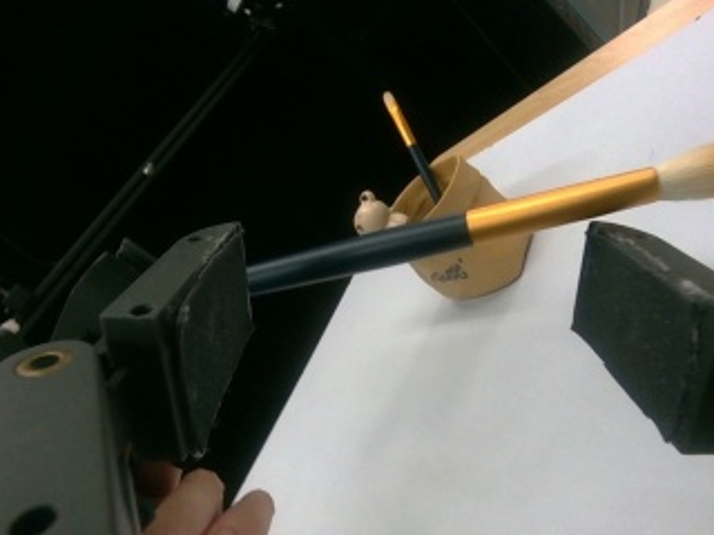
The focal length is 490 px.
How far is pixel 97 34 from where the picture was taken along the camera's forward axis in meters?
1.07

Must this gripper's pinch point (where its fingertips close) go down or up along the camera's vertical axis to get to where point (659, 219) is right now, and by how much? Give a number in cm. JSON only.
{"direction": "up", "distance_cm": 3.1}

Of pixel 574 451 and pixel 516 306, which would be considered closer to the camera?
pixel 574 451

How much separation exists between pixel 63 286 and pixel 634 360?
3.709 feet

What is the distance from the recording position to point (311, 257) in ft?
0.37

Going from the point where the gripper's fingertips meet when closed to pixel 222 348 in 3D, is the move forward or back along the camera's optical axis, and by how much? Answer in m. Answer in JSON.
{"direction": "back", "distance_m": 0.022}

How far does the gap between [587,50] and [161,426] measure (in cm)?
163.5

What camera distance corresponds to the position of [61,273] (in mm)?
1014

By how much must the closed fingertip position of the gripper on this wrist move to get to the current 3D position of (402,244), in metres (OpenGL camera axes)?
(-0.004, 0.012, 0.007)

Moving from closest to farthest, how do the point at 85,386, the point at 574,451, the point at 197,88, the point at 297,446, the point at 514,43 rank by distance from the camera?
1. the point at 85,386
2. the point at 574,451
3. the point at 297,446
4. the point at 197,88
5. the point at 514,43

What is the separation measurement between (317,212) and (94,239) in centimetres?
50.3

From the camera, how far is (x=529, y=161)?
0.39 meters

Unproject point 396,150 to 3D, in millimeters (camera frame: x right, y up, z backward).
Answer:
(106, 314, -1298)

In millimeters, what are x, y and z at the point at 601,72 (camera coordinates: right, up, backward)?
(218, 174, -421)

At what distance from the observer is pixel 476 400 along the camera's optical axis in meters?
0.28

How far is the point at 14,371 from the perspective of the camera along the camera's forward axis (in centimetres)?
7.0

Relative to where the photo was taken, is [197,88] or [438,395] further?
[197,88]

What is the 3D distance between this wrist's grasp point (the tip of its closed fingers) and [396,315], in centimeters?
32.3

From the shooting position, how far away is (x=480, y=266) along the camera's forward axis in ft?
1.00

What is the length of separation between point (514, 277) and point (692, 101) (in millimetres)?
144

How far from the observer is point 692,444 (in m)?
0.07

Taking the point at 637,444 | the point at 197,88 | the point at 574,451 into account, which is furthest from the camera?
the point at 197,88

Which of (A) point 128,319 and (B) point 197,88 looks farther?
(B) point 197,88

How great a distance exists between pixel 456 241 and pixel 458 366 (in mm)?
222

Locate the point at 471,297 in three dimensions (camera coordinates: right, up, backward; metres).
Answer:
(0.080, -0.021, -0.334)

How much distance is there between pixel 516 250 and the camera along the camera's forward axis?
30.9 centimetres
